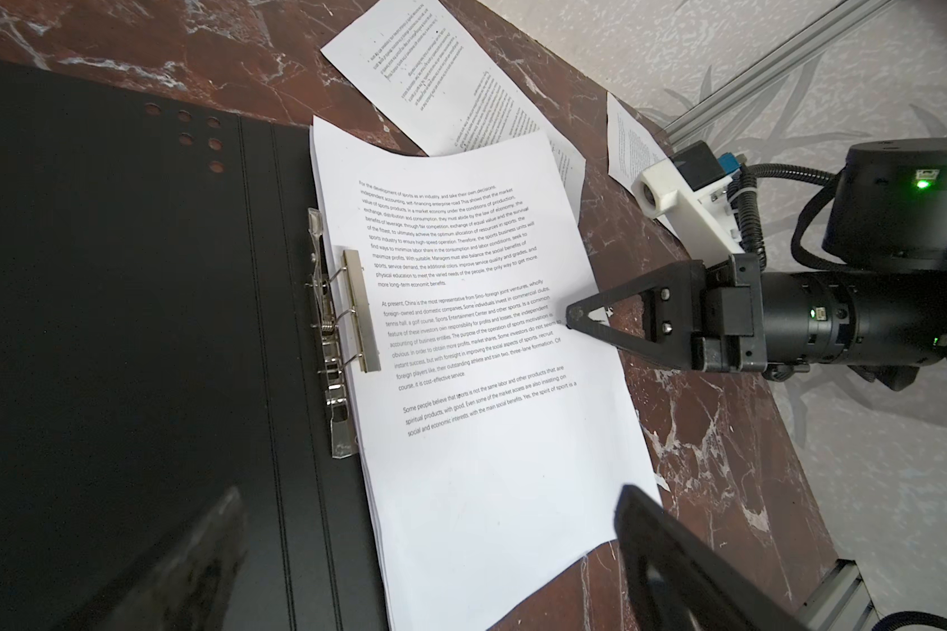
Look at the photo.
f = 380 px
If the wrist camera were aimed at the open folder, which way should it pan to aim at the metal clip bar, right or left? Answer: Right.
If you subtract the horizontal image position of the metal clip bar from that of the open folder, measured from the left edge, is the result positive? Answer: No.
